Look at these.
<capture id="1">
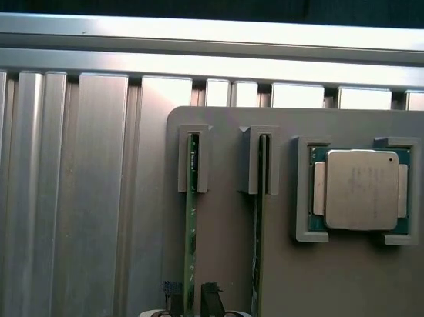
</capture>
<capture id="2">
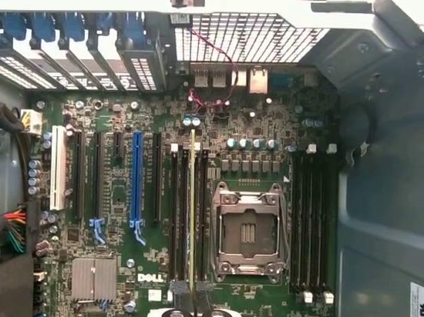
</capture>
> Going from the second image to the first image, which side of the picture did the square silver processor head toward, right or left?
right
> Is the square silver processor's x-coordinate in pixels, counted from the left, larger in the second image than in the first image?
no
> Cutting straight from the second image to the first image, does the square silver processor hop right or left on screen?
right
